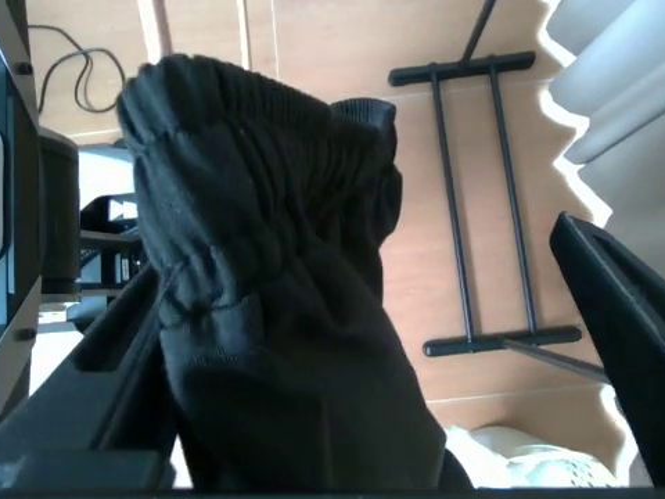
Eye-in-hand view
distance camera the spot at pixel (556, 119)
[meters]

It's roughly 1.108 meters from the lens.

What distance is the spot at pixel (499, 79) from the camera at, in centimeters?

113.8 centimeters, roughly.

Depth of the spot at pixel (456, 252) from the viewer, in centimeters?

Roughly 112.0 centimeters from the viewpoint.

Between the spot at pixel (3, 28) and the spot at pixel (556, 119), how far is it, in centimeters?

Roughly 113.0 centimeters.

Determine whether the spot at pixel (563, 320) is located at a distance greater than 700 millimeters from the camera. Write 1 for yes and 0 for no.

1

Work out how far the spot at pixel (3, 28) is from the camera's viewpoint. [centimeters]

I'd say 37.1 centimeters.

